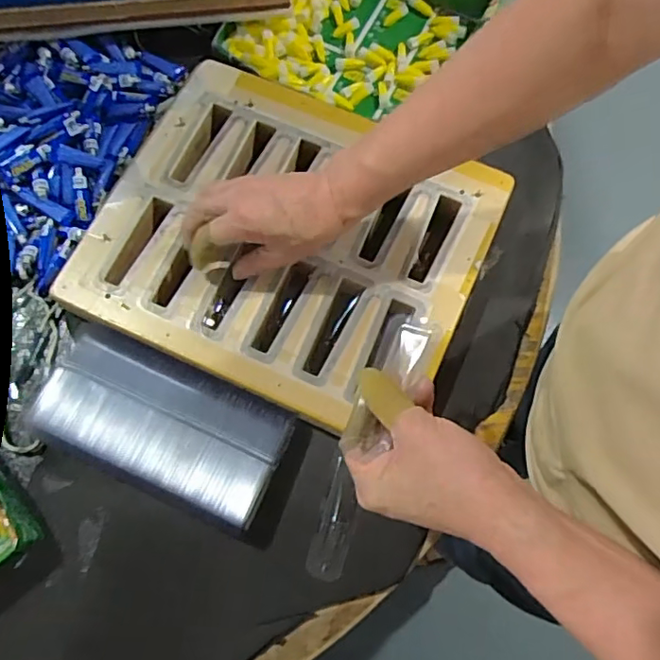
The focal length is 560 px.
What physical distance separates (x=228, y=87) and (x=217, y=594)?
0.47 meters

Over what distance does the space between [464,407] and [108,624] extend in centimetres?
35.1

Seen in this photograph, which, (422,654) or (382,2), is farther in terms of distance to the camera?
(422,654)

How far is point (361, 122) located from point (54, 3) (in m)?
0.34

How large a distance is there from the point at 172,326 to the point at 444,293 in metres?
0.24

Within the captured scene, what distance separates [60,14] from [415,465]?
1.870 ft

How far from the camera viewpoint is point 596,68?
344 mm

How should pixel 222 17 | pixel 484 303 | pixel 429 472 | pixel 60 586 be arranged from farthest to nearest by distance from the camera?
pixel 222 17, pixel 484 303, pixel 60 586, pixel 429 472

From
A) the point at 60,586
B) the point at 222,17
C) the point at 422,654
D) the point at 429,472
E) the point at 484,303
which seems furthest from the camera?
the point at 422,654

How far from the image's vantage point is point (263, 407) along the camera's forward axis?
1.570 ft

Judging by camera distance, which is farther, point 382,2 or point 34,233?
point 382,2

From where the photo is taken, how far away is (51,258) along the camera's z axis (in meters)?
0.53

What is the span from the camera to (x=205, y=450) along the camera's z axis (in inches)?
18.59

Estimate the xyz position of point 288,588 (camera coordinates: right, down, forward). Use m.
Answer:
(-0.034, 0.216, 0.471)

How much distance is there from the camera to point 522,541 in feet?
0.99

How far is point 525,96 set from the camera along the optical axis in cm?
36.3

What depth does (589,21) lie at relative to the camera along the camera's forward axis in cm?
32.9

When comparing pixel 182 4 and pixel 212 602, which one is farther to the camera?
pixel 182 4

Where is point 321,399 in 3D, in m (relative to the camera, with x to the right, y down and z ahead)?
(-0.008, 0.058, 0.473)

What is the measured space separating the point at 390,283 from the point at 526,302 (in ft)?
0.46

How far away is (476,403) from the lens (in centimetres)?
51.2

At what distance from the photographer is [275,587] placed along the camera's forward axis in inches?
18.54

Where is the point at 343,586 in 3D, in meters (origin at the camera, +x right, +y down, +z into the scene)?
(0.011, 0.214, 0.470)
